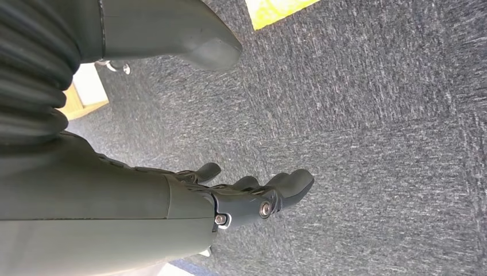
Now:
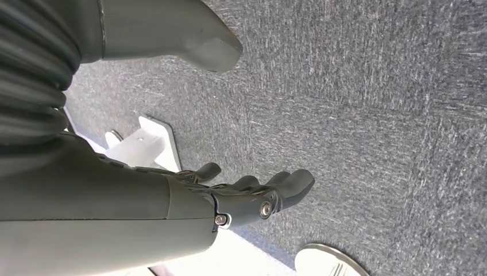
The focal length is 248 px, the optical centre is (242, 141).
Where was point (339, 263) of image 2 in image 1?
out of view
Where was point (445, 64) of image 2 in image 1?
[452, 57]
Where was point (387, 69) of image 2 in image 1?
[394, 81]
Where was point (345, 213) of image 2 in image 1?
[407, 256]
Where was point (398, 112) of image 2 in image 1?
[423, 120]
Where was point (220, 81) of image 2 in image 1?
[232, 142]
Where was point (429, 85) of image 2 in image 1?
[445, 83]
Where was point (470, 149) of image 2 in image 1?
out of view
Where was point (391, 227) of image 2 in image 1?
[473, 262]
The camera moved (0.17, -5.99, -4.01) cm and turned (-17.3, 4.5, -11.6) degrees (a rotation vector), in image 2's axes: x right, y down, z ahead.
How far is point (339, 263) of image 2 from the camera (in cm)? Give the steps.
Same point in image 1: out of view, so can't triangulate
Estimated depth ≈ 85.1 cm
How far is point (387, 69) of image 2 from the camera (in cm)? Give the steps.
Same point in image 1: (394, 81)
Lens distortion: small
Corrected for the turn = (394, 81) rotated by (17.3, -4.5, 11.6) degrees = (400, 32)
Disparity in y = 32 - 69 = -37 px
Pixels from centre = 32 - 141 = -109 px
Depth = (focal length × move down - pixels from centre × move ahead) / disparity = (248 × (-5.99) - (-109) × (-4.01)) / (-37) = (-1485.52 - 437.09) / (-37) = -1922.61 / (-37) = 52.0 cm
